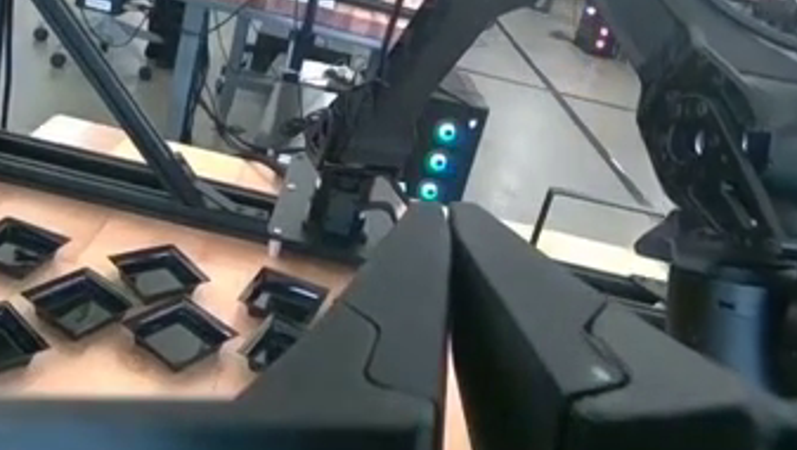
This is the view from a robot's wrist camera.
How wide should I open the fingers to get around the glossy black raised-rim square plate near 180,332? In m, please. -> It measures about 0.054 m.
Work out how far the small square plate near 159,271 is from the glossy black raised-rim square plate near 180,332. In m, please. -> About 0.077 m apart.
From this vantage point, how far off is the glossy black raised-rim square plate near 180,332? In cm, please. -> Estimated at 56.6 cm.
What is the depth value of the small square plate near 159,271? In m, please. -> It's about 0.628 m away.
